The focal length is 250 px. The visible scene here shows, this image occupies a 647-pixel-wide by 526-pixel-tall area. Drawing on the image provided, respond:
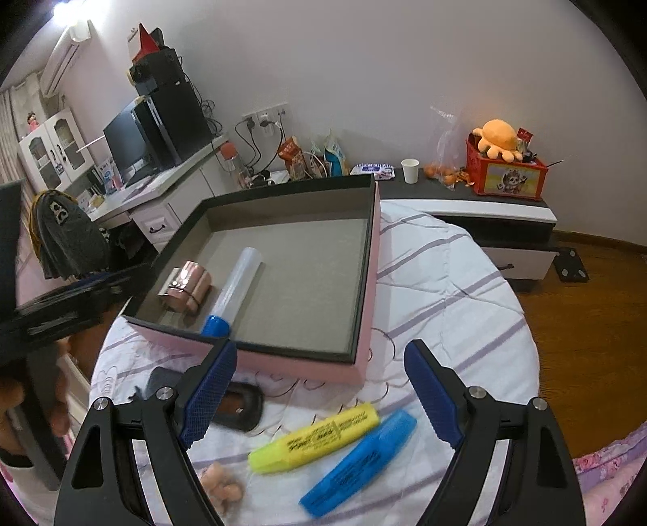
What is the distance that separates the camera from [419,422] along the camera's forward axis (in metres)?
0.151

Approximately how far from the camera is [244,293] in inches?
10.58

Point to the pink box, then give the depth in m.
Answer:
(366, 283), 0.191 m

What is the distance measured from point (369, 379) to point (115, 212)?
130.9cm

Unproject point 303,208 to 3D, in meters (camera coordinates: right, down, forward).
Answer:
(-0.022, -0.097, 0.340)

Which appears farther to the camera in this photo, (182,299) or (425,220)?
(425,220)

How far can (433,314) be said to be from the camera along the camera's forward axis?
206 mm

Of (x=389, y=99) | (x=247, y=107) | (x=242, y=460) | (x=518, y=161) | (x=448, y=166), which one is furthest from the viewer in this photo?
(x=247, y=107)

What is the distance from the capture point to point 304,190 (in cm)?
32.4

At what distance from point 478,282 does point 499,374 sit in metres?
0.096

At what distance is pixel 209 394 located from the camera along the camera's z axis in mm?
81

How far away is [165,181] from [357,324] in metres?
0.953

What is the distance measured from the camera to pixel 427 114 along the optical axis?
2.602 ft

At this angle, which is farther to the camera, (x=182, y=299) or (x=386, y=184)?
(x=386, y=184)

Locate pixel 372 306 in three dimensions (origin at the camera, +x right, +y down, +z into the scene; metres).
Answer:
(0.048, 0.026, 0.221)

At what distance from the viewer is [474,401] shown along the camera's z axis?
65 mm

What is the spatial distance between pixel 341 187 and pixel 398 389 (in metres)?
0.246

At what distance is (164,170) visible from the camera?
0.911 meters
